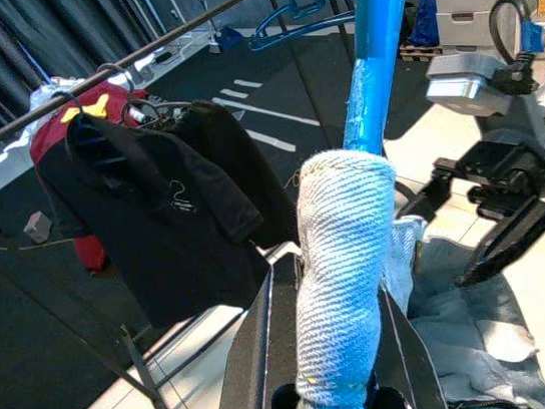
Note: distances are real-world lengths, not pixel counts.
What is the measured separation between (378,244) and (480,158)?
0.27 meters

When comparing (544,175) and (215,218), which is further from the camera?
(215,218)

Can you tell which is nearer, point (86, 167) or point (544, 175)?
point (544, 175)

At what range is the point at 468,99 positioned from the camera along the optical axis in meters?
0.26

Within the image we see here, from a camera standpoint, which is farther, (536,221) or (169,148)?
(169,148)

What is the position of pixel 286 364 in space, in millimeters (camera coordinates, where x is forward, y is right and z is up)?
(69, 2, -27)

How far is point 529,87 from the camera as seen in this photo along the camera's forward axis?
0.836 ft

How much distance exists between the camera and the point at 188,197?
0.81 meters

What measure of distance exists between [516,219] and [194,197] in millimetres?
638

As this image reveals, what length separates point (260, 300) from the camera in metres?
0.08

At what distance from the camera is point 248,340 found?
0.08 m

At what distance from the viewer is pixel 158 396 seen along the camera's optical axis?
1120 millimetres

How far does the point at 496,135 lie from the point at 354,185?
28.1 cm

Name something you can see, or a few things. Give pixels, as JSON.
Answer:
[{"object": "hanger bar", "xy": [377, 59]}]

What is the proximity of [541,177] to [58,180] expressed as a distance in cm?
81.7

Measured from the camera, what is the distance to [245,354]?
0.07 m

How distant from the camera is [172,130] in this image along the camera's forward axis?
0.78 metres

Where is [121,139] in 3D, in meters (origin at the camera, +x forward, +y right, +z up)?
(0.763, -0.277, 0.119)
